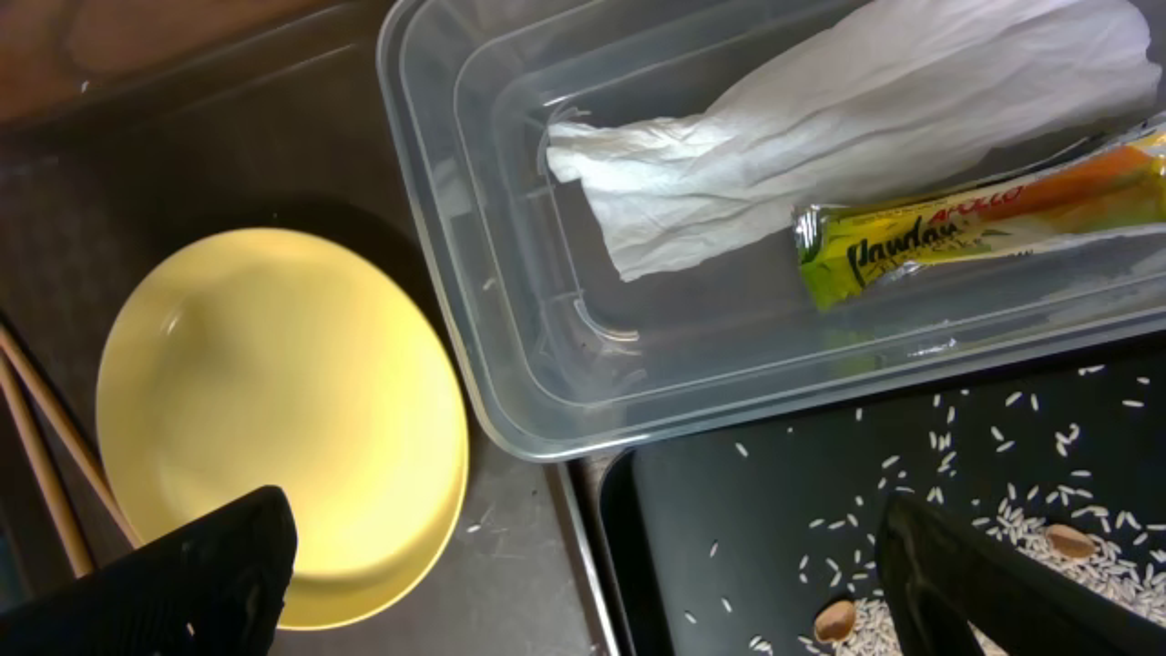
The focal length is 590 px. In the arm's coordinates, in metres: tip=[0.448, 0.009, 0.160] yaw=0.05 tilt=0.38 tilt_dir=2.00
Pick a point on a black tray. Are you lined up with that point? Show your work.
Black tray: pixel (689, 494)
Where the gripper would land: (614, 438)
Offset right in the picture ≈ 0.024 m
Offset up in the picture ≈ -0.051 m
Picture right, in the arm's axes = (cos(yaw), sin(yaw)) = (cos(0.05), sin(0.05)) = (0.999, 0.050)
Picture up, in the arm's axes = (-sin(yaw), cos(yaw)) = (-0.050, 0.999)
Move = offset right × picture right + offset up × picture up = 0.024 × (0.999, 0.050) + (-0.051) × (-0.050, 0.999) = (0.027, -0.050) m
New position = tip + move = (0.448, 0.009) + (0.027, -0.050) = (0.475, -0.041) m
Length of the move = √(0.027² + (-0.050)²) = 0.057 m
Lined up (within 0.02 m)? 0.057 ≥ 0.02, so no
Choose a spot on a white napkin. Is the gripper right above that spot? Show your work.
White napkin: pixel (937, 79)
Where the gripper would land: (614, 438)
Offset right in the picture ≈ 0.109 m
Offset up in the picture ≈ 0.115 m
Picture right, in the arm's axes = (cos(yaw), sin(yaw)) = (cos(0.05), sin(0.05)) = (0.999, 0.050)
Picture up, in the arm's axes = (-sin(yaw), cos(yaw)) = (-0.050, 0.999)
Move = offset right × picture right + offset up × picture up = 0.109 × (0.999, 0.050) + 0.115 × (-0.050, 0.999) = (0.103, 0.120) m
New position = tip + move = (0.448, 0.009) + (0.103, 0.120) = (0.551, 0.129) m
Length of the move = √(0.103² + 0.120²) = 0.158 m
Lined up (within 0.02 m)? 0.158 ≥ 0.02, so no
